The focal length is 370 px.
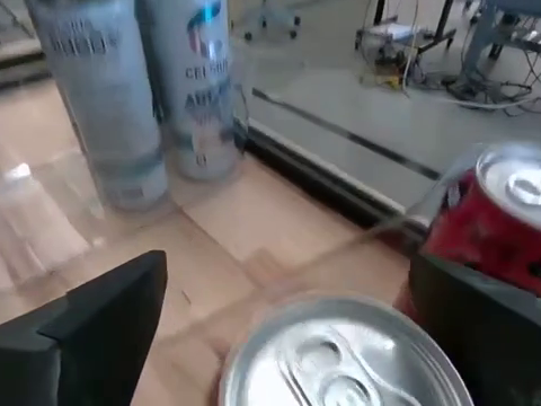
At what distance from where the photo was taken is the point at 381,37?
2745 millimetres

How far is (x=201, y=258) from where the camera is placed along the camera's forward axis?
0.27 meters

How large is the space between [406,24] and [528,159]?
10.379ft

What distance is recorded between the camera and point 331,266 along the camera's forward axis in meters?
0.27

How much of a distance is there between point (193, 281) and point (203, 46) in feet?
0.54

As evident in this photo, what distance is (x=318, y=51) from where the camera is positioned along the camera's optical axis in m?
2.96

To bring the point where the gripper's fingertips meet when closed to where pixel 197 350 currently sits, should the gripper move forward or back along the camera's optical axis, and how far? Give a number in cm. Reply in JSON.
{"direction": "forward", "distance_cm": 10.8}

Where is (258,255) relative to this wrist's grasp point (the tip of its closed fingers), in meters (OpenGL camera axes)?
(-0.015, -0.020, -0.164)

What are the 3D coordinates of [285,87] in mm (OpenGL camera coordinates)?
(99, 775, -2468)

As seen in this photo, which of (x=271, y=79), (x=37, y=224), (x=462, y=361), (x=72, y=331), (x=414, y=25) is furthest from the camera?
(x=414, y=25)

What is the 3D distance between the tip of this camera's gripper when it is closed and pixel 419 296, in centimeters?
3.7

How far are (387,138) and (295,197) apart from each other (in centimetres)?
180.6

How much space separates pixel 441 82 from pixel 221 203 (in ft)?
8.66

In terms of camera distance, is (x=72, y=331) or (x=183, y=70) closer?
(x=72, y=331)

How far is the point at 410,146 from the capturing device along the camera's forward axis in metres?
1.94

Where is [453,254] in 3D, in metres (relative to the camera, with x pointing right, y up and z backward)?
(0.074, -0.021, -0.152)

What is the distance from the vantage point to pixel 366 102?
2313mm

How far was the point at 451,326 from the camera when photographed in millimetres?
89

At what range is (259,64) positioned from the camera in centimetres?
275.2

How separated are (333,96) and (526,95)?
3.944 feet

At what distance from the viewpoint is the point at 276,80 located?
8.353ft

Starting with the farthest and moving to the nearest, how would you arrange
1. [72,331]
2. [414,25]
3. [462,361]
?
[414,25] > [462,361] > [72,331]

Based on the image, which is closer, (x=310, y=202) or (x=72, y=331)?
(x=72, y=331)

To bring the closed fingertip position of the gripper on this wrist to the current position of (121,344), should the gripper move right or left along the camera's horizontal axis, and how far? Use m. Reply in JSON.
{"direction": "left", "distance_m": 0.038}

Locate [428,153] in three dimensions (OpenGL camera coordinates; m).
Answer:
(0.796, 0.247, -1.883)

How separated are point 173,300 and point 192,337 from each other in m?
0.03

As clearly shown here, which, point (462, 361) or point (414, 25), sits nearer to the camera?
point (462, 361)
